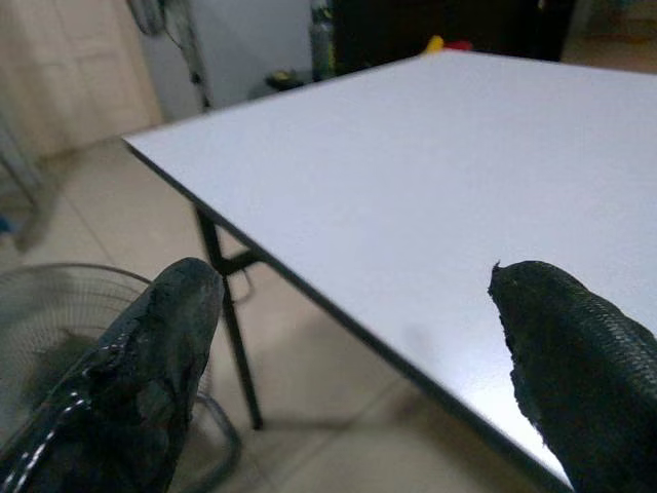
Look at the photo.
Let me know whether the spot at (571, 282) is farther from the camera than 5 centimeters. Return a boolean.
True
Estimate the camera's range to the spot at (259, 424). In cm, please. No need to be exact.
The range from the camera to the spot at (259, 424) is 89 centimeters.
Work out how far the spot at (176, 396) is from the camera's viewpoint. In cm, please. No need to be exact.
Looking through the camera, the spot at (176, 396) is about 7 centimeters away.
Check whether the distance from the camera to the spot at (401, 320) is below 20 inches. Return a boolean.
True
